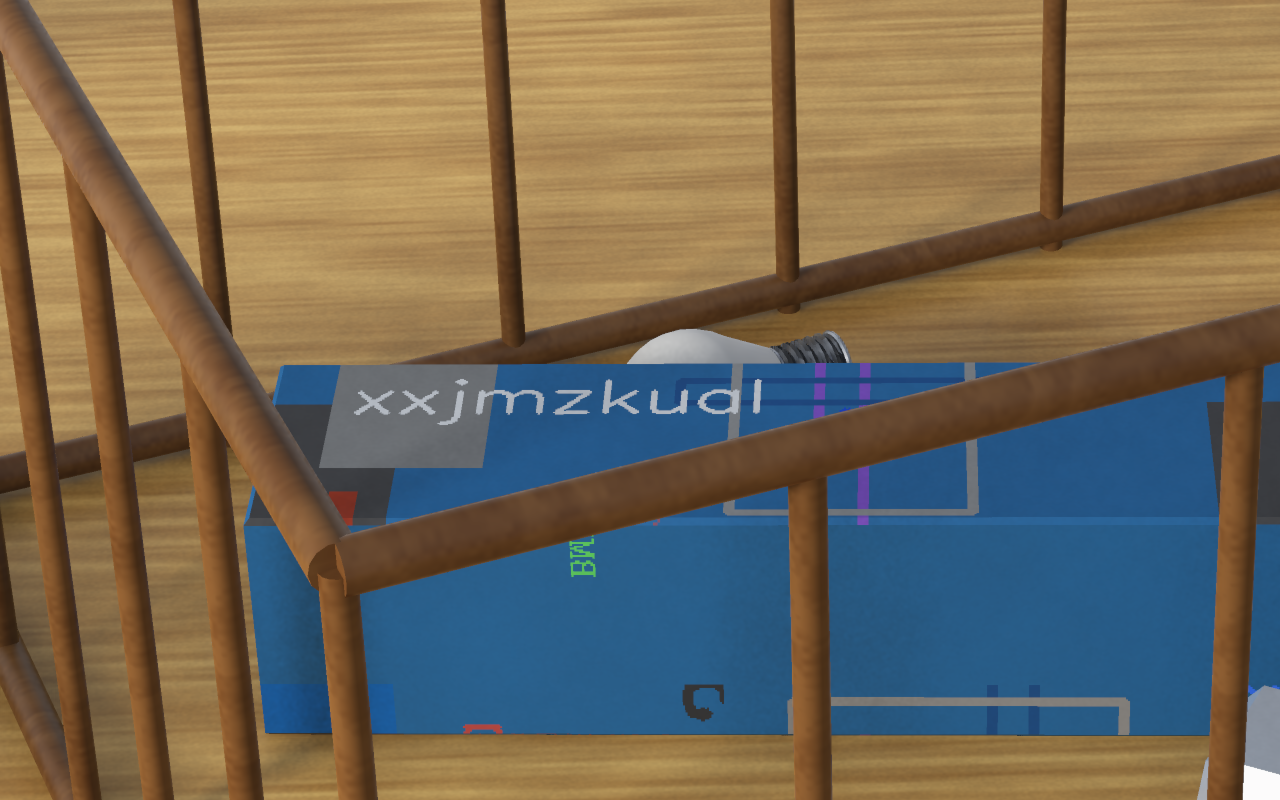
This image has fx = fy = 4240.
**Question:** Could you check which is nearer to the camera, the spot at pixel [191, 322] or the spot at pixel [1174, 204]?
**Answer:** the spot at pixel [191, 322]

**Question:** How far is the spot at pixel [167, 255] located from the spot at pixel [1197, 584]?
**Answer:** 0.202 m

**Question:** What's the straight distance from the spot at pixel [303, 579] over to the spot at pixel [496, 94]?
**Answer:** 0.105 m

**Question:** How far into the scene is the spot at pixel [564, 346], counting from the camera?
**Answer:** 0.715 m

